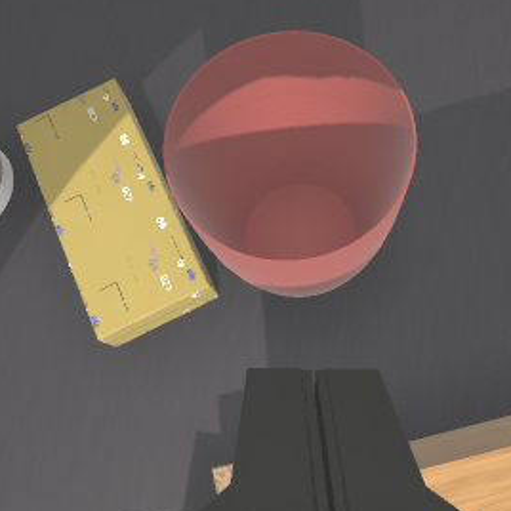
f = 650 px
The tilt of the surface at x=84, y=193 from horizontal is 0°.
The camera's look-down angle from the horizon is 74°.
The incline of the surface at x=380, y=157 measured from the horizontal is 85°.
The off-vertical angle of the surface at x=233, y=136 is 5°.
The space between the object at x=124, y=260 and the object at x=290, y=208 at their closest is 1.7 centimetres.
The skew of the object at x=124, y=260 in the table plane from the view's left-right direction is 65°.
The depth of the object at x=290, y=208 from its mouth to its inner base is 13.1 centimetres.
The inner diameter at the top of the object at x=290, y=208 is 9.4 centimetres.
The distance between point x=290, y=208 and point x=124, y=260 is 9.9 centimetres.
